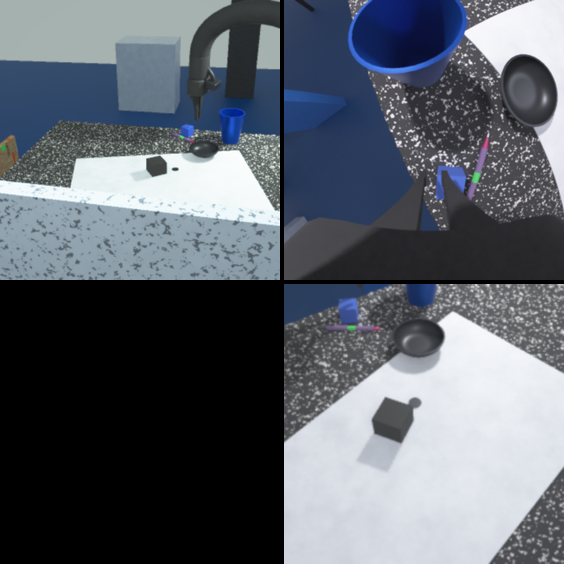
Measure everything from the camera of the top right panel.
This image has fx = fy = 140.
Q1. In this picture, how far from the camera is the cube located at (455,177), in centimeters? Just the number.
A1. 15.8

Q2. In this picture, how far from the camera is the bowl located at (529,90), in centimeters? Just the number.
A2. 15.5

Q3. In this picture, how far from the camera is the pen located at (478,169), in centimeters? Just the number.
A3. 17.7

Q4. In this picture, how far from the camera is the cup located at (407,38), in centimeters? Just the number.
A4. 13.7

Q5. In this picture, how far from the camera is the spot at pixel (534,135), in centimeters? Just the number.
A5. 17.0

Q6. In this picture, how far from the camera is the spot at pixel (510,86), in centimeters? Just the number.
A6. 15.8

